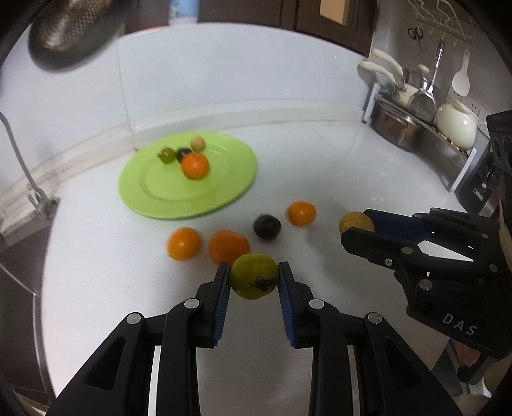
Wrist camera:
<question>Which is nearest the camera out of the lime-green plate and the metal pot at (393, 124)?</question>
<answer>The lime-green plate.</answer>
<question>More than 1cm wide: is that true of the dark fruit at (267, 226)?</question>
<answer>Yes.</answer>
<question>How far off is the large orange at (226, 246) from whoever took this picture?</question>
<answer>17.5cm.</answer>
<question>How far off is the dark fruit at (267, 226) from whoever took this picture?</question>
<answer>20.5cm.</answer>
